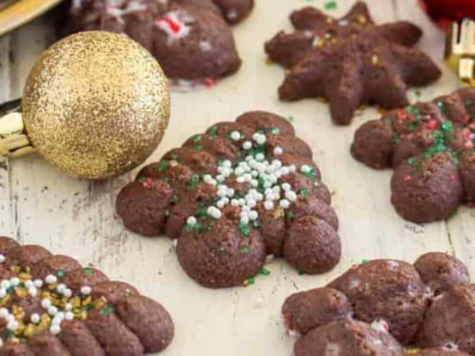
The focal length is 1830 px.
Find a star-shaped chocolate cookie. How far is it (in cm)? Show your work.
Position in the image: (349, 61)
Edges: (265, 50), (438, 68)
Size in the image = sqrt((438 - 265)^2 + (68 - 50)^2) = 174 px
Actual size: about 4.0 cm
Distance = focal length * actual size / size in the image = 1830 * 4.0 / 174 = 42.1 cm
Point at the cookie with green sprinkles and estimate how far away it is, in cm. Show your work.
Position in the image: (237, 201)
Edges: (119, 192), (334, 212)
Size in the image = sqrt((334 - 119)^2 + (212 - 192)^2) = 216 px
Actual size: about 4.6 cm
Distance = focal length * actual size / size in the image = 1830 * 4.6 / 216 = 39.0 cm
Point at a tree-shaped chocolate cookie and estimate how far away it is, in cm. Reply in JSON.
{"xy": [34, 322], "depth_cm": 36.2}
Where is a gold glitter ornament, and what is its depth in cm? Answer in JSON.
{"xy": [86, 107], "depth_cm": 38.2}
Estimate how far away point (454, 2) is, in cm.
42.8
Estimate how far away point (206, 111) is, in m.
0.42
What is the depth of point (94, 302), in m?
0.37
